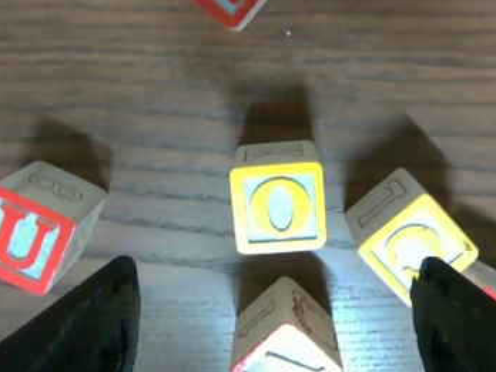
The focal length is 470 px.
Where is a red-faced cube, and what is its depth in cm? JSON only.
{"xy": [284, 334], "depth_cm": 15.6}
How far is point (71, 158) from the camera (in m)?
0.176
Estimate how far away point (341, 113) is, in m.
0.172
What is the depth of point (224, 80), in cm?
17.0
